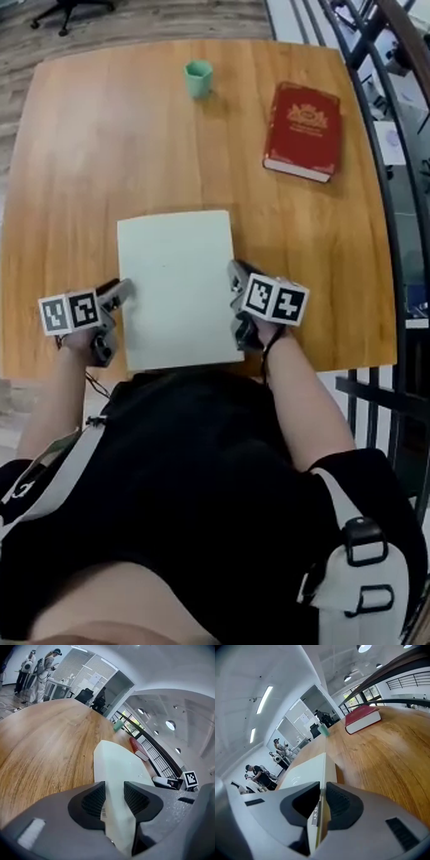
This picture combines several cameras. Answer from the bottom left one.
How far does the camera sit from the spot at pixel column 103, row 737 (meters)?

0.343 m

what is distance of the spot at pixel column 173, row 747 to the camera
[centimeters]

370.2 cm

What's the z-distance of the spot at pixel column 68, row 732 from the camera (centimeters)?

20.7 cm

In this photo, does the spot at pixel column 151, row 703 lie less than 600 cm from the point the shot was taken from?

Yes

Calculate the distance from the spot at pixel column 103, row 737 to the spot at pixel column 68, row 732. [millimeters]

181 mm

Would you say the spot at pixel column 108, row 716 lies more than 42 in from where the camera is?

Yes

